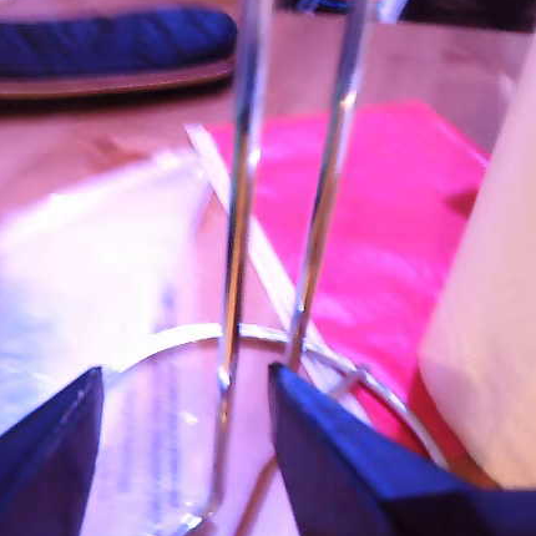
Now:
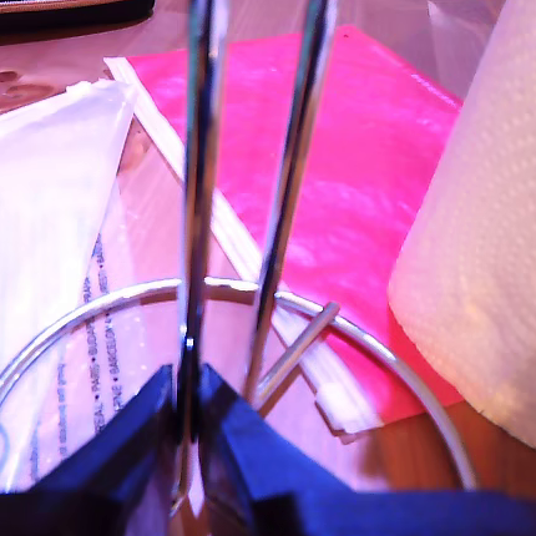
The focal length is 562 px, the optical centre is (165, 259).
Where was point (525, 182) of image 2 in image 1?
[508, 273]
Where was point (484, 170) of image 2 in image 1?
[480, 259]
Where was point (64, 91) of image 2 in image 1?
[152, 159]
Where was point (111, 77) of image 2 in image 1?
[191, 147]
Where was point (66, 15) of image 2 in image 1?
[160, 91]
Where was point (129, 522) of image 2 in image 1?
on the gripper
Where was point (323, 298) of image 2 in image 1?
[358, 356]
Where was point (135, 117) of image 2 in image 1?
[209, 185]
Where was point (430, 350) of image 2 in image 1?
[445, 408]
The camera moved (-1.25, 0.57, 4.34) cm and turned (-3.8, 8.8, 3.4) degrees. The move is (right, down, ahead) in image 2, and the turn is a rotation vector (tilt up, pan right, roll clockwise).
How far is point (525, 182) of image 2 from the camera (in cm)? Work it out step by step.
In image 1: (508, 273)
Lens distortion: small
Corrected for the turn = (508, 273) rotated by (3.8, -8.8, -3.4) degrees = (399, 220)
Disparity in x = 399 - 525 = -126 px
Pixels from centre = 399 - 165 = 234 px
Depth = (focal length * move right - pixels from centre * move ahead) / disparity = (562 * (-1.25) - 234 * 4.34) / (-126) = (-702.5 - 1015.56) / (-126) = -1718.06 / (-126) = 13.6 cm
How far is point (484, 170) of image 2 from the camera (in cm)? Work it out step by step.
In image 1: (480, 259)
Lens distortion: small
Corrected for the turn = (480, 259) rotated by (3.8, -8.8, -3.4) degrees = (374, 208)
Disparity in x = 374 - 484 = -110 px
Pixels from centre = 374 - 165 = 209 px
Depth = (focal length * move right - pixels from centre * move ahead) / disparity = (562 * (-1.25) - 209 * 4.34) / (-110) = (-702.5 - 907.06) / (-110) = -1609.56 / (-110) = 14.6 cm
